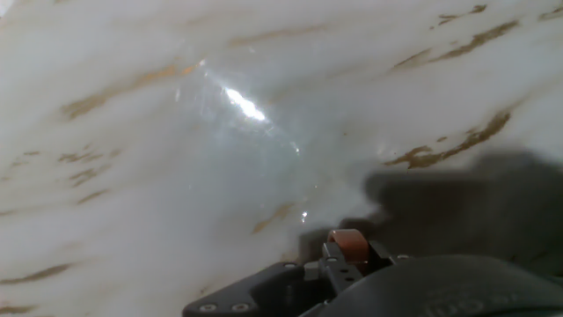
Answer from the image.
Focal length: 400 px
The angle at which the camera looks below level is 87°.
